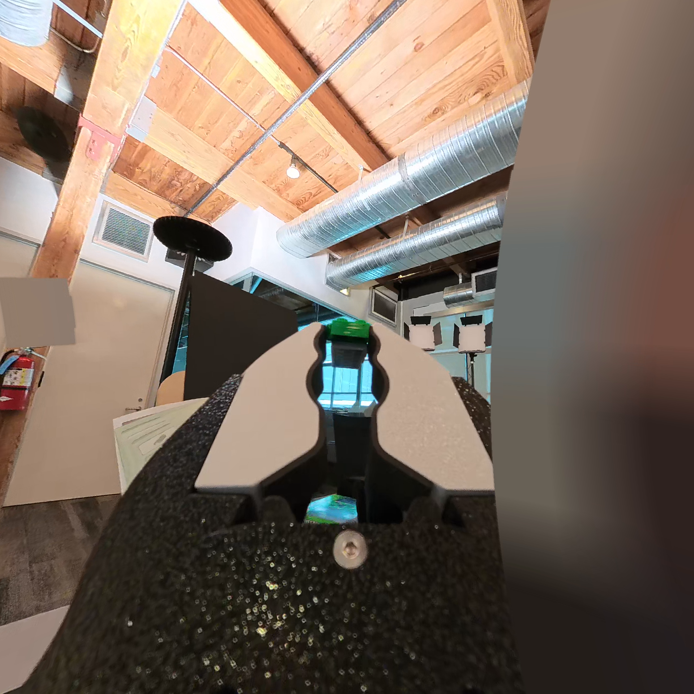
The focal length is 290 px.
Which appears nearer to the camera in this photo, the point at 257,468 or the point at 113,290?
the point at 257,468

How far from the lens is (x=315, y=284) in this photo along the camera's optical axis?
3719mm

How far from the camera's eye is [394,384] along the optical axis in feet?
0.302

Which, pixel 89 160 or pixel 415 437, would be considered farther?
pixel 89 160

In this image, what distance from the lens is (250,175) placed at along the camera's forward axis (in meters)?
3.128

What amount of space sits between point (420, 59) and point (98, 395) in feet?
13.599

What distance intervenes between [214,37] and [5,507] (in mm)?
4108

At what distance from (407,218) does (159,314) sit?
3.145m

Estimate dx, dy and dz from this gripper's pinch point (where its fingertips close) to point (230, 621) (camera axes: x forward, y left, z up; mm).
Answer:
(-102, 17, -48)

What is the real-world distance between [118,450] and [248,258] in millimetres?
2979

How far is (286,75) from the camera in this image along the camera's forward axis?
1.934 metres

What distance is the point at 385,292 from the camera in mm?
4943

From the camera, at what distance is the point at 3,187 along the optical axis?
2.645m

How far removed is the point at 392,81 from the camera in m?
2.196

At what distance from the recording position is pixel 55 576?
5.314 feet

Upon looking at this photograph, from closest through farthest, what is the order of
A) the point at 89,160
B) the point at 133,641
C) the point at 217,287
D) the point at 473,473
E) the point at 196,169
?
the point at 133,641 < the point at 473,473 < the point at 217,287 < the point at 89,160 < the point at 196,169

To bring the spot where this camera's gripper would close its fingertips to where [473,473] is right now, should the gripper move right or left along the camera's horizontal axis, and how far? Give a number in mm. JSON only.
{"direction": "right", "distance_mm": 28}

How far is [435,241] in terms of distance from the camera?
2.953 m

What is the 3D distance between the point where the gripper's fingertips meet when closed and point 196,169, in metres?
3.386

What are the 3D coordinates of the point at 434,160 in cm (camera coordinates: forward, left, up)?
(217.2, -65.4, 139.3)

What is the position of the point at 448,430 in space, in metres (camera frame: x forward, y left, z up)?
(0.076, -0.027, -0.022)

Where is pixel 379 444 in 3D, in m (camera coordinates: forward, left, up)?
(0.072, -0.008, -0.024)

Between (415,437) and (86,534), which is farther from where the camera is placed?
(86,534)

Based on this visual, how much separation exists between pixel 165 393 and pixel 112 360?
3.494m

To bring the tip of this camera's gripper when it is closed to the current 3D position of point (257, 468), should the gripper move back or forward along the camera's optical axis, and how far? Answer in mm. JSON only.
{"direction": "back", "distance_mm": 77}

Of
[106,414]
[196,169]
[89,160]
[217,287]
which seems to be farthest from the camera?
[106,414]

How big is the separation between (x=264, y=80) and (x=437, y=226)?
6.160 feet
